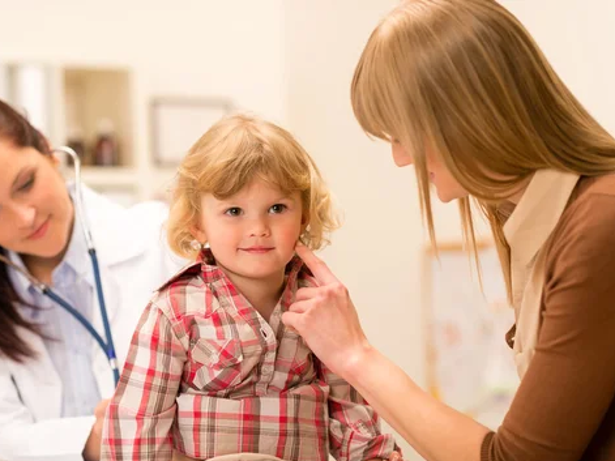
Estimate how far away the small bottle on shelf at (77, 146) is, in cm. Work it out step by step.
Opposite edges: (78, 127), (82, 163)
True span: about 14.6 cm
Apparent span = sqrt((82 - 78)^2 + (163 - 127)^2) = 36 px
Focal length: about 860 px
Depth = focal length * true span / apparent span = 860 * 14.6 / 36 = 348.8 cm
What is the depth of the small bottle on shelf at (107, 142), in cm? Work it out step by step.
Opposite edges: (106, 117), (105, 167)
True span: about 19.6 cm
Apparent span = sqrt((106 - 105)^2 + (167 - 117)^2) = 50 px
Depth = focal length * true span / apparent span = 860 * 19.6 / 50 = 337.1 cm
